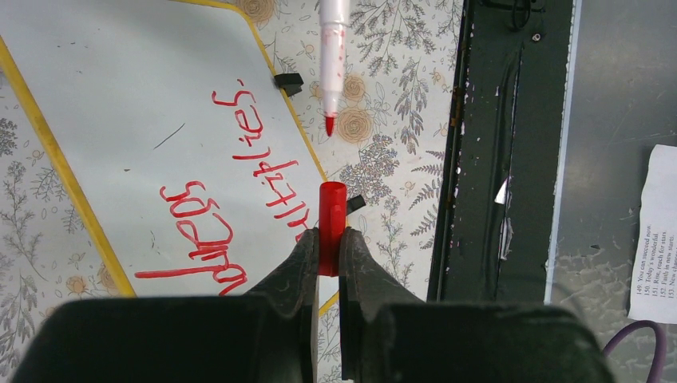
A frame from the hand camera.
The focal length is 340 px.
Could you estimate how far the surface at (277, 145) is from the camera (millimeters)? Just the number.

323

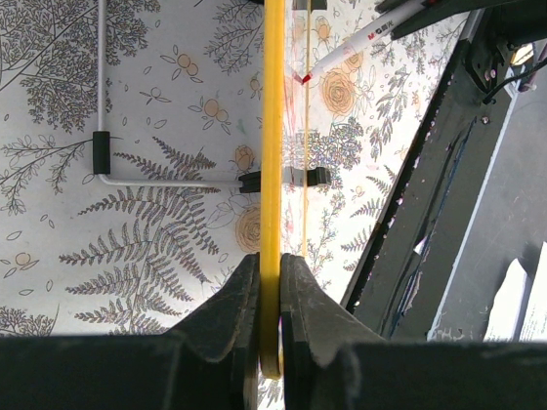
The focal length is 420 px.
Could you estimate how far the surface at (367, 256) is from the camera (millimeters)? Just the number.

404

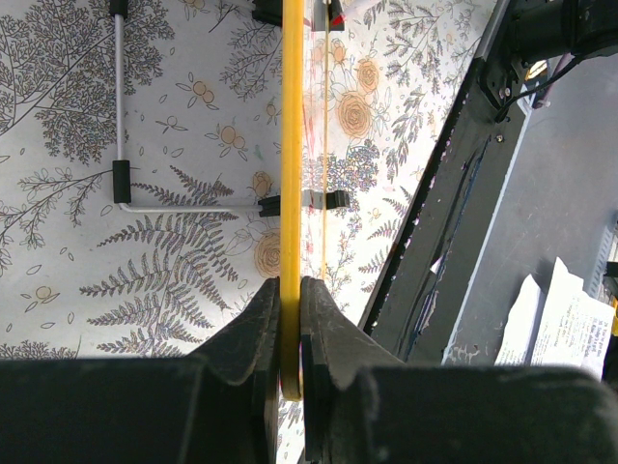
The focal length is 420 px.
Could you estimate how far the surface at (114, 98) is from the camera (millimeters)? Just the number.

254

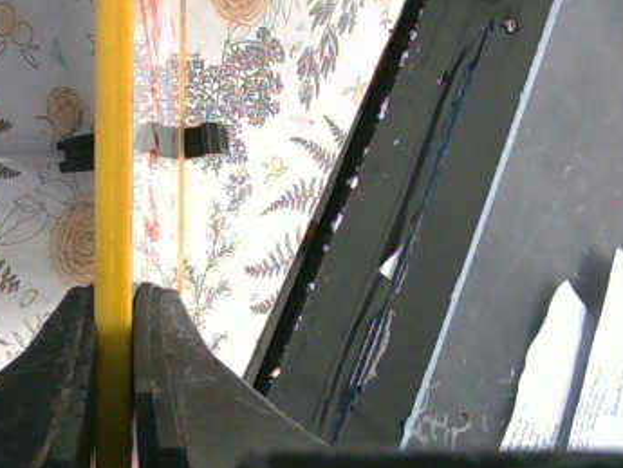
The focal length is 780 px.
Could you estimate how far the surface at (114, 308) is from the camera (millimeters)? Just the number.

111

